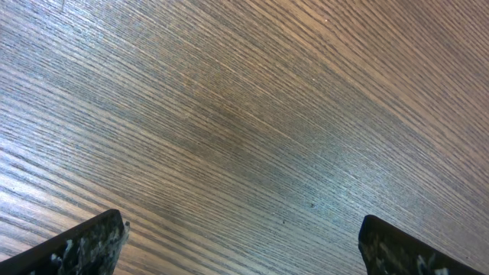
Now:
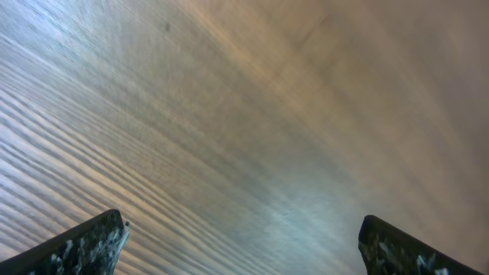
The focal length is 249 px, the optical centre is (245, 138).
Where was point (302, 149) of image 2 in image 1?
[329, 99]
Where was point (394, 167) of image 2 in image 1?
out of view
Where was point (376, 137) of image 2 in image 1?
[464, 66]
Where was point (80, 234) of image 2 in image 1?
on the gripper
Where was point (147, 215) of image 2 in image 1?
hidden
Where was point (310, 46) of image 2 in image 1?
out of view
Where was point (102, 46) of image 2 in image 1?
out of view
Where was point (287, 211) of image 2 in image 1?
[313, 201]
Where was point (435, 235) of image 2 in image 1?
out of view
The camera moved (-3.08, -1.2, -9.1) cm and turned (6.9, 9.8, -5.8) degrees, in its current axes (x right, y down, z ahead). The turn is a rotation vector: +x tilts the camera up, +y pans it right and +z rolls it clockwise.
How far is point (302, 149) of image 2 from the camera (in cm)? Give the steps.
Match in image 1: (329, 99)
Lens distortion: small
Corrected for the turn = (329, 99) rotated by (-6.9, -9.8, 5.8) degrees = (285, 136)
Parallax in x = 285 - 302 = -17 px
Pixels from centre = 285 - 245 = 40 px
Depth = (focal length * move right - pixels from centre * move ahead) / parallax = (249 * (-3.08) - 40 * (-9.1)) / (-17) = (-766.92 - (-364)) / (-17) = -402.92 / (-17) = 23.7 cm
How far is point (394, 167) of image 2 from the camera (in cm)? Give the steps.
Match in image 1: out of view, so can't triangulate
Depth ~ 29.0 cm
